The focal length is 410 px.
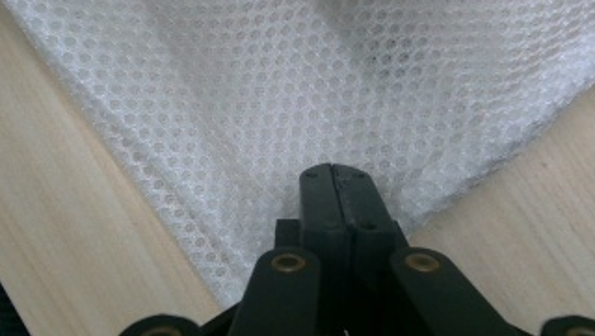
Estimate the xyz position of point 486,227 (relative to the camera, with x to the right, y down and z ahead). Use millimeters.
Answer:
(52, 17, 112)

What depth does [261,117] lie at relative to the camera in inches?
4.09

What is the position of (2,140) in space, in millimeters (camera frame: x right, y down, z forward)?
(-91, -9, 123)

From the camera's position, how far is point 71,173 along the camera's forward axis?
121mm

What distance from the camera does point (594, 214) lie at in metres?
0.110

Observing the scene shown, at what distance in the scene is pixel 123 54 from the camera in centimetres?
10.5

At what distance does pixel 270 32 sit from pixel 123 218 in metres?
0.068

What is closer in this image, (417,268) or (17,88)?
(417,268)

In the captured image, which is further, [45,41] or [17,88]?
[17,88]

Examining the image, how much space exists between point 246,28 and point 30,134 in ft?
0.247

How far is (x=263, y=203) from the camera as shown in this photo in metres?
0.102

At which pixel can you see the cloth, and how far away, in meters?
(322, 73), 0.103 meters

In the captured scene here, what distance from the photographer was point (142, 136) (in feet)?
0.336

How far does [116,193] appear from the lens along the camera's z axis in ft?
0.392

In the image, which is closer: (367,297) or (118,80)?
(367,297)

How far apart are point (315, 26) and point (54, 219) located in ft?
0.310

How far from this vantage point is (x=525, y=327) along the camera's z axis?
109 millimetres

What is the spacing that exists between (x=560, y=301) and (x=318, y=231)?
8.3cm
